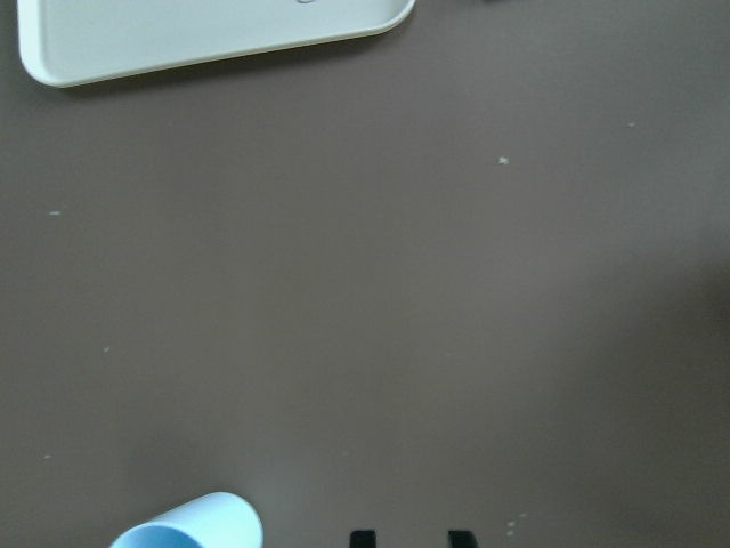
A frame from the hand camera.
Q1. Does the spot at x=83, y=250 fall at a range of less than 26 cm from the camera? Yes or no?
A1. No

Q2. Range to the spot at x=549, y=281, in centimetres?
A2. Close to 34.2 cm.

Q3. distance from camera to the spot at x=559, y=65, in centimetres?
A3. 35.0 cm from the camera.

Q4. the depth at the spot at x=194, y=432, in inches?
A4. Depth: 14.7 in.

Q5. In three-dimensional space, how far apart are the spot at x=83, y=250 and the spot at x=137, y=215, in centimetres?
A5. Approximately 5.0 cm.

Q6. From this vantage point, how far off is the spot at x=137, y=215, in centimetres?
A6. Roughly 39.0 cm from the viewpoint.

